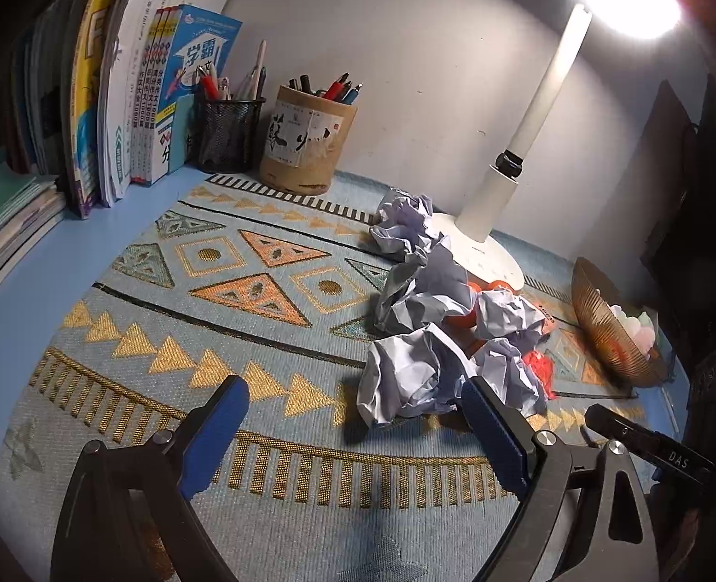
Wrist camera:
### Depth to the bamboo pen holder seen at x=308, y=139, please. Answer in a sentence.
The estimated depth of the bamboo pen holder seen at x=308, y=139 from the camera is 27.7 centimeters.

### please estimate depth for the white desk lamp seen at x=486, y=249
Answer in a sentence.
The depth of the white desk lamp seen at x=486, y=249 is 35.6 centimeters.

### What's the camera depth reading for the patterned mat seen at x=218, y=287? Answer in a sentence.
In this image, the depth of the patterned mat seen at x=218, y=287 is roughly 18.2 centimeters.

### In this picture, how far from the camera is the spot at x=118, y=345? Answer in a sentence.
In camera coordinates, the spot at x=118, y=345 has a depth of 12.0 centimeters.

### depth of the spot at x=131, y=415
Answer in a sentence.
Looking through the camera, the spot at x=131, y=415 is about 9.9 centimeters away.

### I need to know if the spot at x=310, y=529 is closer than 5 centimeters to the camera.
no

